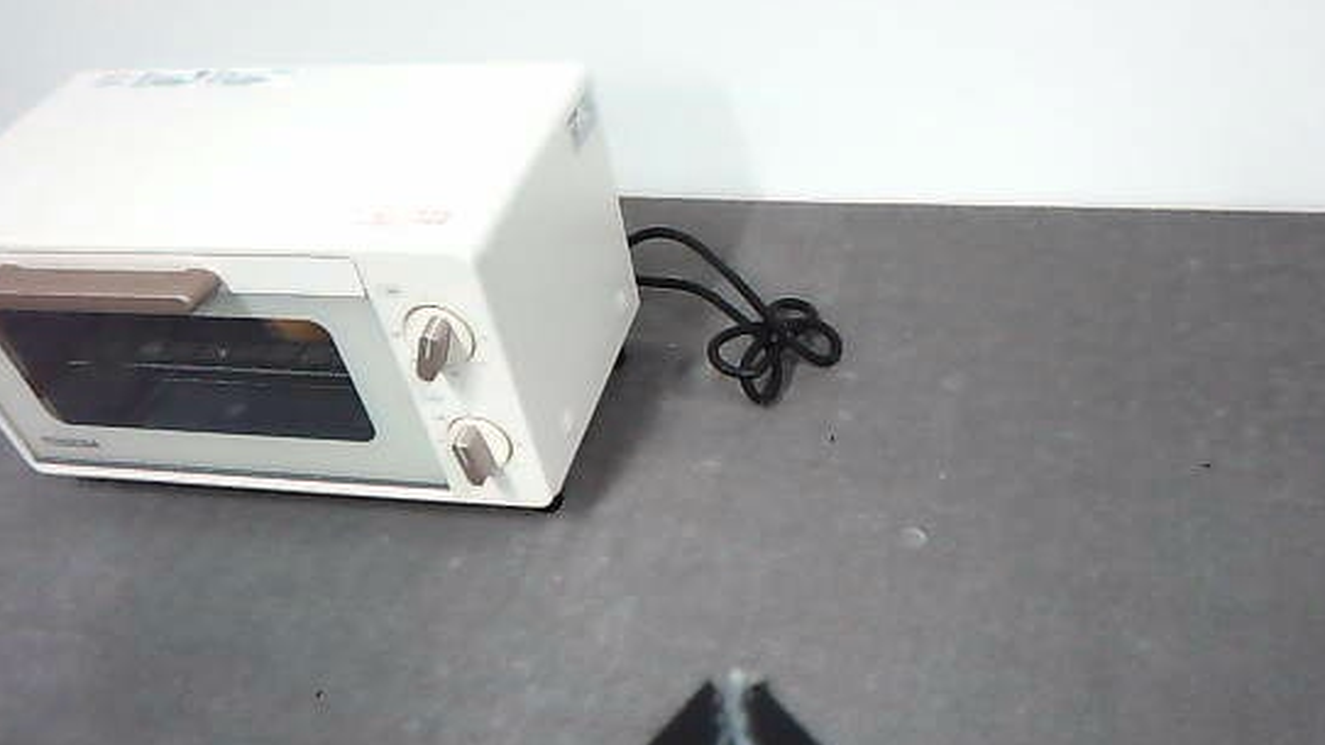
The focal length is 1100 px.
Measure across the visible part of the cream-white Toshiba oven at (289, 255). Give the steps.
True span ≈ 27.1 cm
Opposite edges: (289, 69), (289, 489)
Span in pixels = 489 − 69 = 420 px
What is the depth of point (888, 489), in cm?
68.3
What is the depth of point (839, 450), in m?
0.713
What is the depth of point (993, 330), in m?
0.785
